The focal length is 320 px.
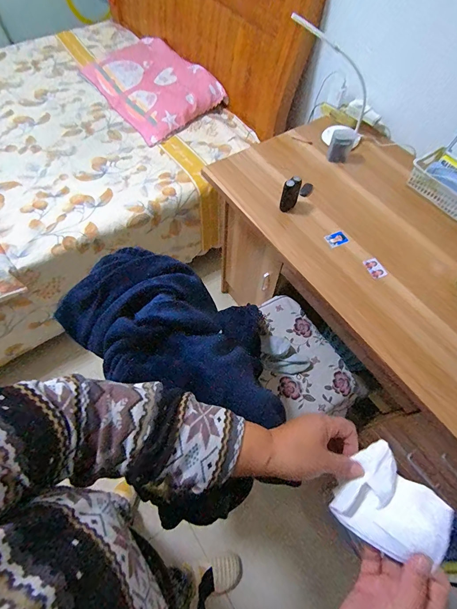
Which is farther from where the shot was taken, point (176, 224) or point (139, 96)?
point (139, 96)

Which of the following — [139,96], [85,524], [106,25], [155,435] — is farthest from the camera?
[106,25]

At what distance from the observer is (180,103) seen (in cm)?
144.1

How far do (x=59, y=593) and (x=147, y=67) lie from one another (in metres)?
1.929

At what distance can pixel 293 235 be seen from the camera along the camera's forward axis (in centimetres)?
88.6

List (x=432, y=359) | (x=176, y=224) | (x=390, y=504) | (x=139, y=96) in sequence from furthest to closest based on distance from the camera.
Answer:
(x=139, y=96) → (x=176, y=224) → (x=432, y=359) → (x=390, y=504)

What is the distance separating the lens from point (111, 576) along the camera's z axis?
0.233m

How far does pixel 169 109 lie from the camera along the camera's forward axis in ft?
4.713

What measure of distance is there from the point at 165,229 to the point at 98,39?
1.410 m

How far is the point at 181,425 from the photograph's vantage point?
1.078ft

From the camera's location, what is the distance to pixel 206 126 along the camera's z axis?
1.481 metres

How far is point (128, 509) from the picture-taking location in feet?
3.651

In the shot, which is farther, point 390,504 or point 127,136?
point 127,136

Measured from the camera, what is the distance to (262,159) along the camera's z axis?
0.986 meters

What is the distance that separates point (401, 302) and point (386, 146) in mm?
586

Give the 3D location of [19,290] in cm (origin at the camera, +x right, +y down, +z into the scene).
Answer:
(-71.4, -4.9, 109.2)

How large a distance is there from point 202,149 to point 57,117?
0.769 meters

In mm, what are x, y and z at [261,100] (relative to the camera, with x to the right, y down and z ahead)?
(132, -819, 1283)

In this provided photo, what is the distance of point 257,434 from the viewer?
35.1 centimetres

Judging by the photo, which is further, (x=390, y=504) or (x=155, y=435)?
(x=390, y=504)

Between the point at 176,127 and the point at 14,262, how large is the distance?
0.901m

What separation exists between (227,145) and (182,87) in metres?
0.384

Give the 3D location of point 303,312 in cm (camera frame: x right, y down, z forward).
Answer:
(25.9, 2.8, 110.0)
